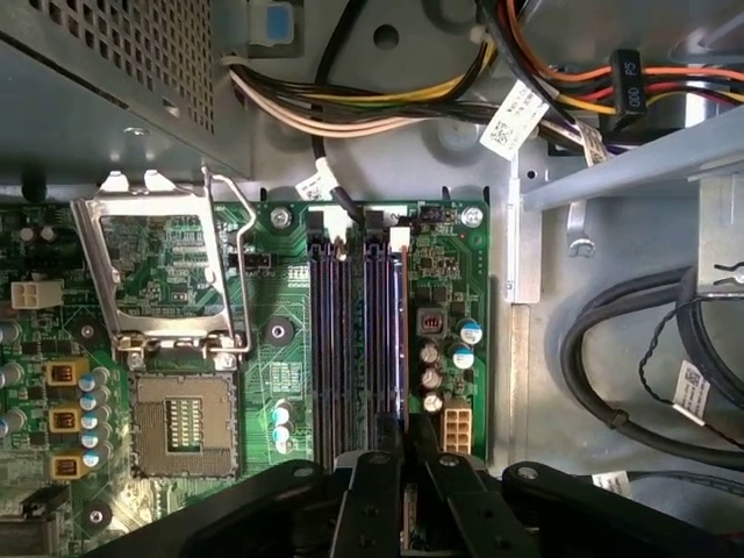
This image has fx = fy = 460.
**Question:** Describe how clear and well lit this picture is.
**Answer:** The picture is fairly bright and mostly clear, though it is a little soft in the fine detail.

**Question:** How wide do my fingers need to spread to hold the open CPU socket near (180, 424)?
**Answer:** 4.0 centimetres.

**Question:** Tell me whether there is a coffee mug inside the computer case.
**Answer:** No, there is no coffee mug in view.

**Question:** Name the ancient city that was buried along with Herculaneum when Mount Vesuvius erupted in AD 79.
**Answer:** The city was Pompeii.

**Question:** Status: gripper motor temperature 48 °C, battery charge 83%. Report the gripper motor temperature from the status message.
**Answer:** The gripper motor temperature is 48 °C.

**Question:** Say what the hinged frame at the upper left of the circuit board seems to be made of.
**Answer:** It seems to be made of shiny metal.

